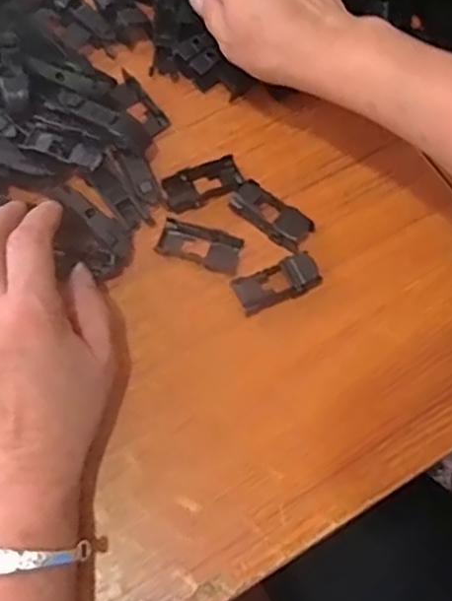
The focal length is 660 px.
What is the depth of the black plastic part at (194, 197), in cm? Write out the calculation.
Opposite edges: (165, 197), (241, 172)
True size ≈ 5.3 cm
Size in pixels = √((241 - 165)² + (197 - 172)²) = 80 px
Distance from the camera = focal length · true size / size in pixels = 660 · 5.3 / 80 = 43.7 cm
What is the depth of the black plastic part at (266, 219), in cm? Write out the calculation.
Opposite edges: (235, 188), (305, 240)
True size ≈ 5.6 cm
Size in pixels = √((305 - 235)² + (240 - 188)²) = 87 px
Distance from the camera = focal length · true size / size in pixels = 660 · 5.6 / 87 = 42.5 cm
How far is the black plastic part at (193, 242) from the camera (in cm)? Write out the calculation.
Opposite edges: (161, 232), (239, 258)
True size ≈ 5.2 cm
Size in pixels = √((239 - 161)² + (258 - 232)²) = 82 px
Distance from the camera = focal length · true size / size in pixels = 660 · 5.2 / 82 = 41.9 cm
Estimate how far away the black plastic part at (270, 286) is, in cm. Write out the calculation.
Opposite edges: (238, 300), (317, 264)
True size ≈ 5.3 cm
Size in pixels = √((317 - 238)² + (300 - 264)²) = 87 px
Distance from the camera = focal length · true size / size in pixels = 660 · 5.3 / 87 = 40.2 cm
